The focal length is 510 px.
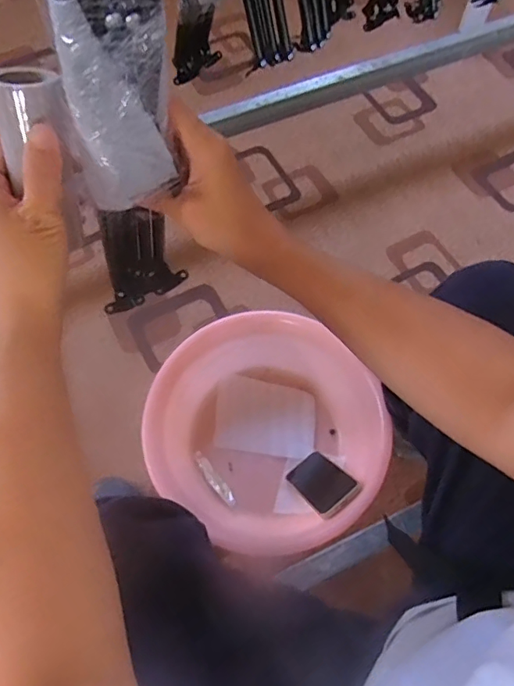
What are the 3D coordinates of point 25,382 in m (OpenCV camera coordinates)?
(-0.130, 0.022, 0.283)

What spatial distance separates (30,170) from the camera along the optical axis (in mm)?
274

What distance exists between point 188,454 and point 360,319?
23.18 inches

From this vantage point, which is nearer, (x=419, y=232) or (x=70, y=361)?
(x=70, y=361)

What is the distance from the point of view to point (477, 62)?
134.1 cm

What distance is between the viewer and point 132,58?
24.0cm

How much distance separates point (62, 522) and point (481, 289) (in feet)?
1.307

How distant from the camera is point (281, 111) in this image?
1013 millimetres

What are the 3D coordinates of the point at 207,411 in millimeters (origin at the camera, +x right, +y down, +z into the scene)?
(-87, 120, 892)

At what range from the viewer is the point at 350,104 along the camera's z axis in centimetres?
122.8

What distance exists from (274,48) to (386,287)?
0.436 meters

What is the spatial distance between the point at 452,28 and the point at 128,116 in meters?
1.553

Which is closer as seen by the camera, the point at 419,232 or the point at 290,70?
the point at 419,232

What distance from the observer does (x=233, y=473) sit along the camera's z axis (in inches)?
33.47

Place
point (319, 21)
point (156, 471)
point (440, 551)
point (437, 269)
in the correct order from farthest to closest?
point (437, 269) → point (156, 471) → point (319, 21) → point (440, 551)

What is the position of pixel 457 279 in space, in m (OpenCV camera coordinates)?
(0.188, -0.060, 0.475)

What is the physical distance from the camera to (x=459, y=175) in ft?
3.736

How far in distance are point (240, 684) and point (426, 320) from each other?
0.925 feet

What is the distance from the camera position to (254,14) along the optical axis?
0.583 meters

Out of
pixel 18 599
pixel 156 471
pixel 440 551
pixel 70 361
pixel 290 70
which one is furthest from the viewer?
pixel 290 70

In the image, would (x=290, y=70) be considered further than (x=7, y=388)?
Yes

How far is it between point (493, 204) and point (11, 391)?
44.28 inches

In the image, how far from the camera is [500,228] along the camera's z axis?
1087 millimetres
